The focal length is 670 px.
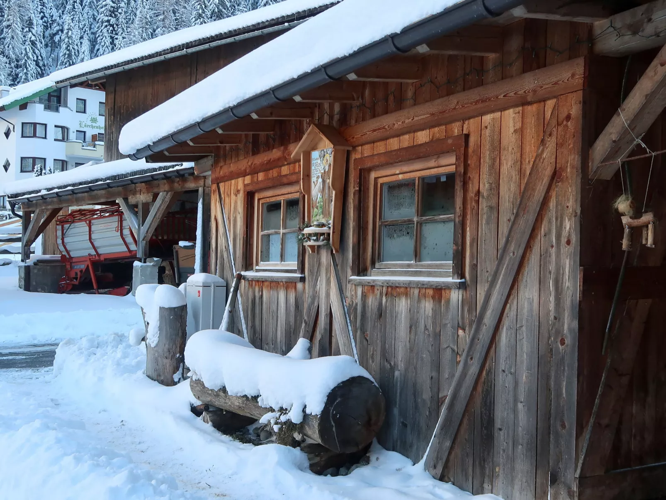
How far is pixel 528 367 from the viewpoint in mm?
3945

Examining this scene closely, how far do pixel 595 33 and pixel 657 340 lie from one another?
181 centimetres

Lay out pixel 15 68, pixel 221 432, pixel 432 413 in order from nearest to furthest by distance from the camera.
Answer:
pixel 432 413 → pixel 221 432 → pixel 15 68

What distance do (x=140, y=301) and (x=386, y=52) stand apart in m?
5.31

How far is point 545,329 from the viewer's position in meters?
3.85

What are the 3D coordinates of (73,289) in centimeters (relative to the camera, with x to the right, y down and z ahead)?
(-781, 117, 2012)

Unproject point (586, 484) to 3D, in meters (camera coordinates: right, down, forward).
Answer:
(1.36, 1.26, 3.59)

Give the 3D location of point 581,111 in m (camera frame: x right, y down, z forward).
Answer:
(1.36, -0.76, 3.66)

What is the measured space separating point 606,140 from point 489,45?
3.46 ft

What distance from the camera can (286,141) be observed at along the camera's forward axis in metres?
6.79

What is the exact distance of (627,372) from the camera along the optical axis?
149 inches

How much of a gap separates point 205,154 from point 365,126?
153 inches

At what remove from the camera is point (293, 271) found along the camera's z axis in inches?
270

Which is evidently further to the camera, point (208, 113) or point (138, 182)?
point (138, 182)

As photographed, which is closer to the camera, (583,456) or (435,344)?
(583,456)

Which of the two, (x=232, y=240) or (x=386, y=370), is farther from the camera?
(x=232, y=240)

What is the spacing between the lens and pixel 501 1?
3041 mm

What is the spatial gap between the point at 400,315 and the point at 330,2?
797 centimetres

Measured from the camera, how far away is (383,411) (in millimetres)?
4930

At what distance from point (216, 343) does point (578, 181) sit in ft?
12.0

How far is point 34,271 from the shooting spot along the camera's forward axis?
19.0 metres

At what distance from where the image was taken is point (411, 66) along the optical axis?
4816 millimetres

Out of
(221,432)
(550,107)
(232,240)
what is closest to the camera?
(550,107)
